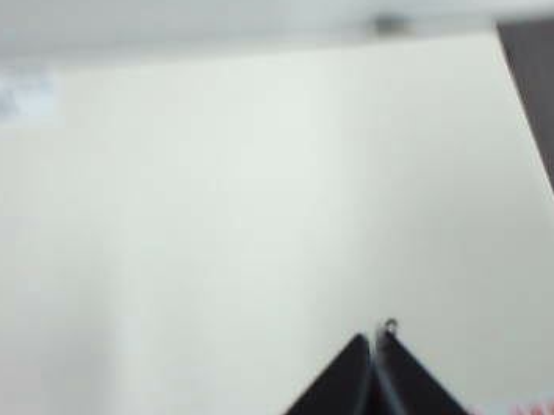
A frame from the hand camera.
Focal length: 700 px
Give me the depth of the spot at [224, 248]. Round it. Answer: Approximately 26 cm
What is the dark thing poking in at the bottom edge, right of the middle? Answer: The gripper's fingertips
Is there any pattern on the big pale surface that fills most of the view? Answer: No, it looks plain and smooth, with only soft, blurry shading.
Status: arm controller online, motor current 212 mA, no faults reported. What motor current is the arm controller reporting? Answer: 212 mA
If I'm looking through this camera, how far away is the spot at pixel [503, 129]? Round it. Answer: Approximately 28 cm
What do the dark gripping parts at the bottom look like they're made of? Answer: Black plastic or rubber
